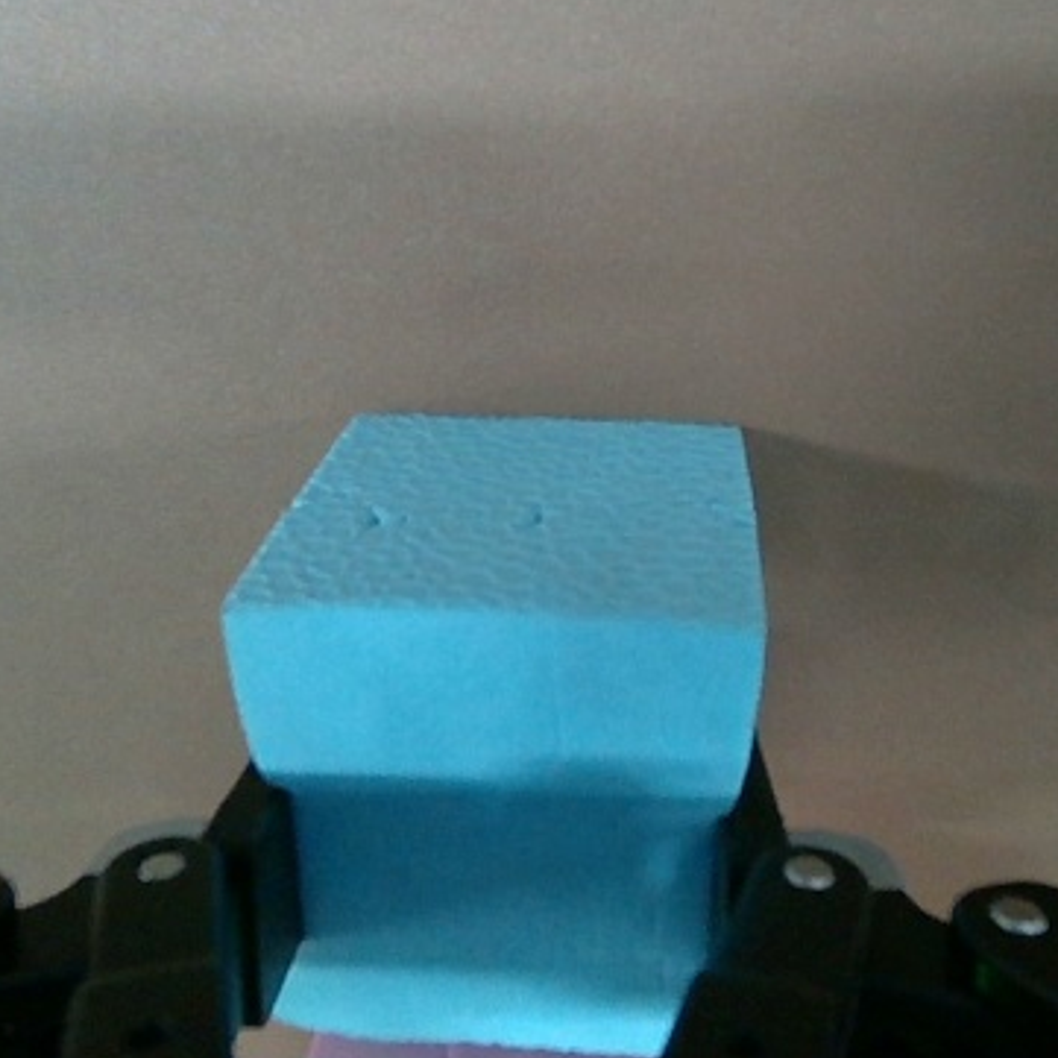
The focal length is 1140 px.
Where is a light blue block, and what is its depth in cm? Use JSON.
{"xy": [496, 628], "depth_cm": 11.9}
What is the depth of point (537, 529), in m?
0.14
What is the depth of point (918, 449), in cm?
16.8
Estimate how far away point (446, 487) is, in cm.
14.7
